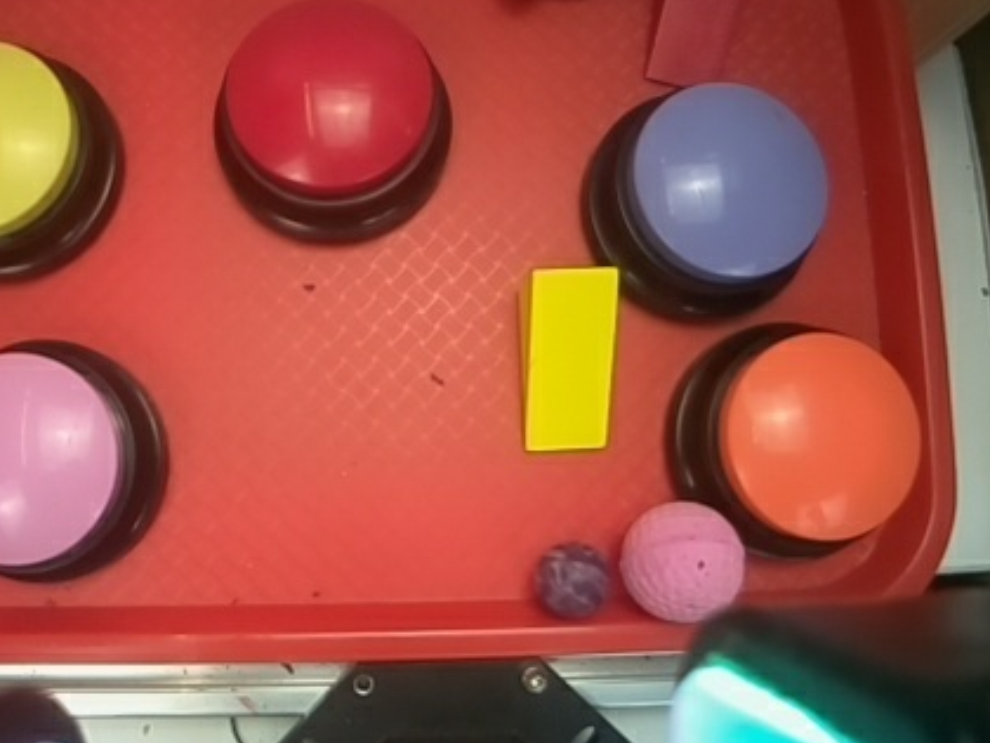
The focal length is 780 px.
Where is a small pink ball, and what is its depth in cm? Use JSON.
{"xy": [682, 564], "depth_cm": 24.8}
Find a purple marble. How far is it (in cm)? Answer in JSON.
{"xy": [573, 579], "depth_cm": 26.1}
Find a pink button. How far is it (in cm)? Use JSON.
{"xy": [22, 456], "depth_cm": 24.5}
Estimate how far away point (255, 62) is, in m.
0.258
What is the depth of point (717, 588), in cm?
24.9
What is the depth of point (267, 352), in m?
0.285
